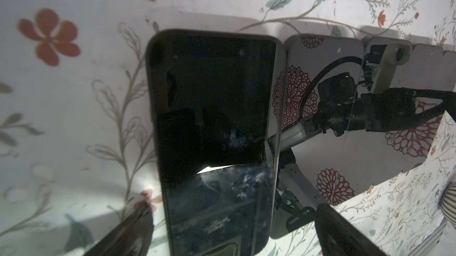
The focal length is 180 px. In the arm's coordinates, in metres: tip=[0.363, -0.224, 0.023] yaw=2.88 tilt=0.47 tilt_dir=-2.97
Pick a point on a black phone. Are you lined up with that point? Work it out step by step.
Black phone: at (215, 73)
Going straight down, the gripper lands at: (224, 196)
Offset right in the image ≈ -0.004 m
Offset up in the image ≈ 0.068 m
Image right, in the arm's axes = (cos(yaw), sin(yaw)) = (cos(2.88), sin(2.88)) = (-0.966, 0.259)
Image up, in the arm's axes = (-sin(yaw), cos(yaw)) = (-0.259, -0.966)
Move = offset right × image right + offset up × image up = -0.004 × (-0.966, 0.259) + 0.068 × (-0.259, -0.966) = (-0.014, -0.067) m
New position = tip + move = (0.363, -0.224) + (-0.014, -0.067) = (0.349, -0.291) m
Distance to move = √((-0.014)² + (-0.067)²) = 0.068 m
Lined up (within 0.02 m)? 0.068 ≥ 0.02, so no
